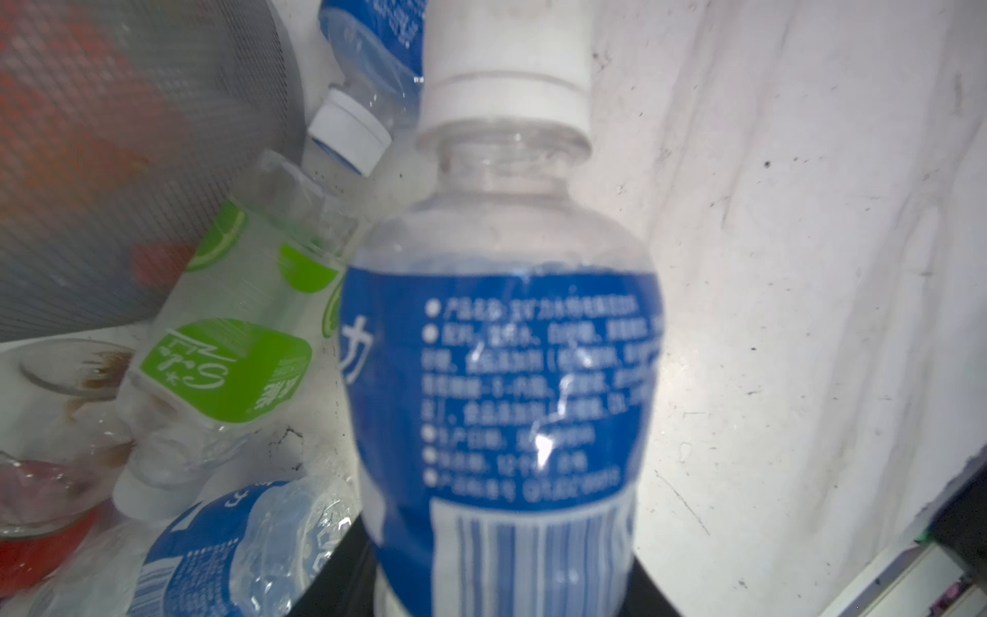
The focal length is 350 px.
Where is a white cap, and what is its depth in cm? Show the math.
Pixel: (347, 131)
Edges: (333, 155), (365, 108)
Apparent size = sqrt((365 - 333)^2 + (155 - 108)^2) = 57 px
Physical size ≈ 2.3 cm
Depth = focal length * physical size / apparent size = 350 * 2.3 / 57 = 14.1 cm
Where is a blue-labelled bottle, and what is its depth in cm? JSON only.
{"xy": [371, 31], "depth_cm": 13.9}
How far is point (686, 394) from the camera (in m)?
0.188
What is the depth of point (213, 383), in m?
0.136
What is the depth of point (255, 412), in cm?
14.8
